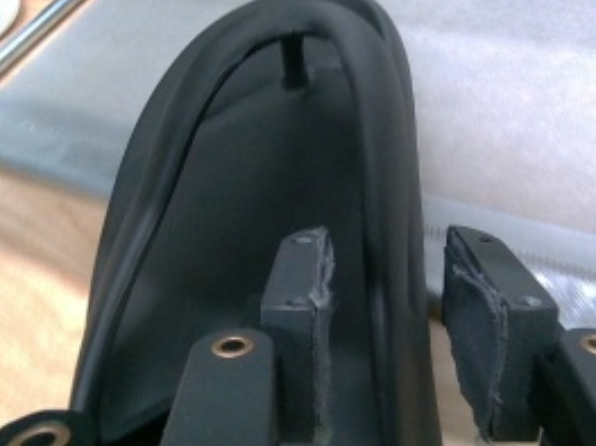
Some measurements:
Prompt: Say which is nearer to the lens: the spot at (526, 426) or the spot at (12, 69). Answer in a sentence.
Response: From the camera's viewpoint, the closer of the spot at (526, 426) and the spot at (12, 69) is the spot at (526, 426).

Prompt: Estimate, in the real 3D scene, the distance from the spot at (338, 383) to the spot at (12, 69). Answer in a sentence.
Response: A straight line from the spot at (338, 383) to the spot at (12, 69) would be 29.4 cm long.

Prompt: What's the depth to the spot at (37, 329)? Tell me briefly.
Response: The depth at the spot at (37, 329) is 20.4 cm.

